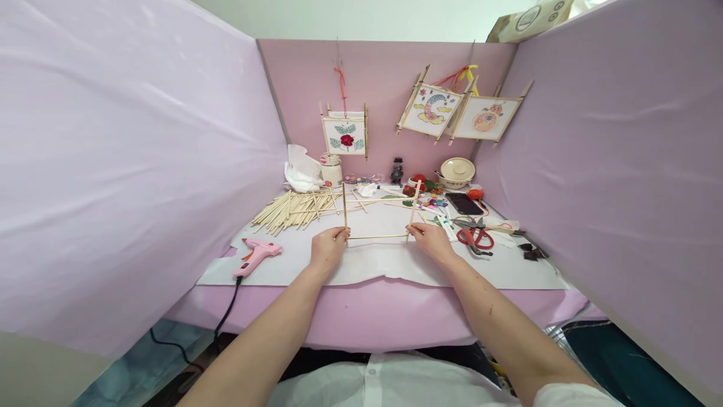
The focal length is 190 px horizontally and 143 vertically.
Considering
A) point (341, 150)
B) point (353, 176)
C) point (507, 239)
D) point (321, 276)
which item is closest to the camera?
point (321, 276)

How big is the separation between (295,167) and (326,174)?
0.134m

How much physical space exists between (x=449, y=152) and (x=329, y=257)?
731 millimetres

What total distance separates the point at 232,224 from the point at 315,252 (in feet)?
0.962

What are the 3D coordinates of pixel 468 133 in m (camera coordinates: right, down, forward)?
(0.345, -0.300, 0.596)

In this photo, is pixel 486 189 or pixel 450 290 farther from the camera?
pixel 486 189

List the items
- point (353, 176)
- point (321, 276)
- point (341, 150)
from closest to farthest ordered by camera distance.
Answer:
point (321, 276), point (341, 150), point (353, 176)

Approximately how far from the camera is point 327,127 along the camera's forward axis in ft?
2.031

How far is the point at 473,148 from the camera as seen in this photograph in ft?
2.530

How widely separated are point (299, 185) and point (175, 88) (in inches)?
17.70

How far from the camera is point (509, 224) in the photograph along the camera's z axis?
54.8 centimetres

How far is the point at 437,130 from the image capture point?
59.6 cm

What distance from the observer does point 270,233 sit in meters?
0.560

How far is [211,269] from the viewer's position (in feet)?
1.477

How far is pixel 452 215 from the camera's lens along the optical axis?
609 mm

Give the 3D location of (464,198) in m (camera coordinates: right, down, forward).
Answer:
(0.472, -0.031, 0.848)

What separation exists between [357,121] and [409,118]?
0.534ft

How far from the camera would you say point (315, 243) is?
395 millimetres

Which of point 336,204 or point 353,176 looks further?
point 353,176

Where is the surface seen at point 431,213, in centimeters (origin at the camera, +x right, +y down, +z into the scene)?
(23.3, 4.3, 62.4)

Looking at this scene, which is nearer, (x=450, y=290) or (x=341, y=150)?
(x=450, y=290)

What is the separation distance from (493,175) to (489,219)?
22.2 cm

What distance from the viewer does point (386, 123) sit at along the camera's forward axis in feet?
2.418
